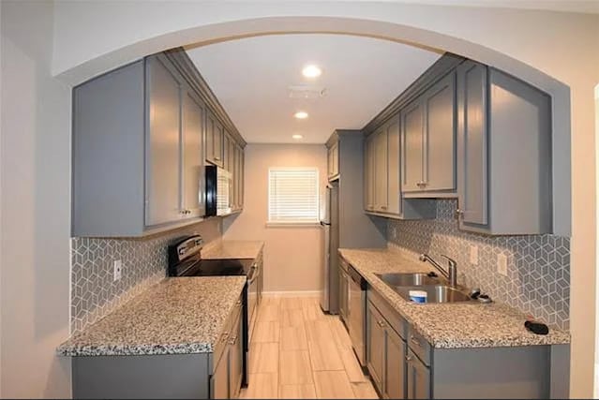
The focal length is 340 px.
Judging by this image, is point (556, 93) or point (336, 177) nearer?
point (556, 93)

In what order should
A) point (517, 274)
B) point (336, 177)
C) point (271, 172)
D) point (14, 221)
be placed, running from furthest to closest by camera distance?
point (271, 172)
point (336, 177)
point (517, 274)
point (14, 221)

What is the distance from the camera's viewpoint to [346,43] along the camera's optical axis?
1931 mm

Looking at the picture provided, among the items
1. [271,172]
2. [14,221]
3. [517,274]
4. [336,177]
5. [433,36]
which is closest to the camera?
[14,221]

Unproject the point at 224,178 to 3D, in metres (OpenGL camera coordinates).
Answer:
(-0.71, 0.20, -3.24)

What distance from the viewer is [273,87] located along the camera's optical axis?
2.66 m

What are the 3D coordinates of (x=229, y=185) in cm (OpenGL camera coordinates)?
(-74, 15, -364)

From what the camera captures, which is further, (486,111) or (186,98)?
(186,98)

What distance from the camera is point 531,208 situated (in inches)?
67.8

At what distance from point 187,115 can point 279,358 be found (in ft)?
8.04

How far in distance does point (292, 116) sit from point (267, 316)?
8.58 feet

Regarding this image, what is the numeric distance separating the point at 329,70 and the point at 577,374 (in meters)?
2.14

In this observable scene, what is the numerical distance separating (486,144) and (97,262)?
6.95ft

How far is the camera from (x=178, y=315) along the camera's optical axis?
193 cm

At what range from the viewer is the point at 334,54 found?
207cm

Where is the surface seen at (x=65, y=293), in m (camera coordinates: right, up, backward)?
(-1.08, -0.43, -1.59)

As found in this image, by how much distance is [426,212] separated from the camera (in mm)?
3063

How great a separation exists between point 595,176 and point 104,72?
2361 millimetres

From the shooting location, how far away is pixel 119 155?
162 centimetres

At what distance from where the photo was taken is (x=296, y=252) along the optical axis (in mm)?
5421

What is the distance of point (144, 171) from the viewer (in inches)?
64.3

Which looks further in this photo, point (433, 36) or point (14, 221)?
point (433, 36)

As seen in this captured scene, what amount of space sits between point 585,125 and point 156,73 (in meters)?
2.09
